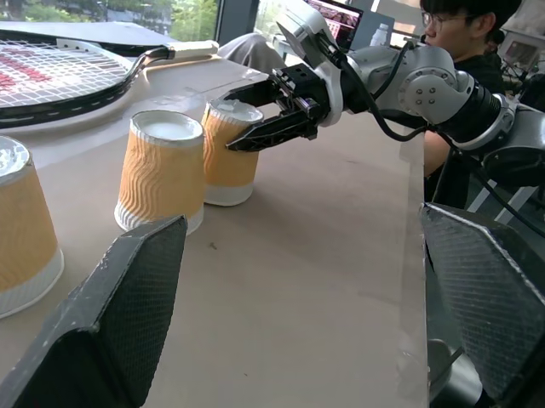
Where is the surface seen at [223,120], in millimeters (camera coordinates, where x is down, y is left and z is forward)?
(-75, 41, 289)

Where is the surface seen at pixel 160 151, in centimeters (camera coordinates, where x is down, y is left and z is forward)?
(-3.9, 7.9, 23.9)

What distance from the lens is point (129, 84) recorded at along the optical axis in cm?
47.4

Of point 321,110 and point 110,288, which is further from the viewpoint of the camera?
point 321,110

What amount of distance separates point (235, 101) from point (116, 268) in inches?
10.99

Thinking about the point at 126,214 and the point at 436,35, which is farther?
the point at 436,35

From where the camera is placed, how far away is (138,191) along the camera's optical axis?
25.7 centimetres

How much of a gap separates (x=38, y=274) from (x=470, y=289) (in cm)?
21.9

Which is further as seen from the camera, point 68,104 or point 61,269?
point 68,104

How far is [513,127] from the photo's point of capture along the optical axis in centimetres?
34.4

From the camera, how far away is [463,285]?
0.079 meters

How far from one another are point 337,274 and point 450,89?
0.680ft

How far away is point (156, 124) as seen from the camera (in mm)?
250

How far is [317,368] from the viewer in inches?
8.38

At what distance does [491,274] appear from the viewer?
7.0 cm

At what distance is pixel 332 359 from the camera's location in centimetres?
22.1

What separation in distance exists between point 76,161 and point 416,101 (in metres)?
0.338

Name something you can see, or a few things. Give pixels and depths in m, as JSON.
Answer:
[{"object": "person", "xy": [460, 33], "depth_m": 0.834}]
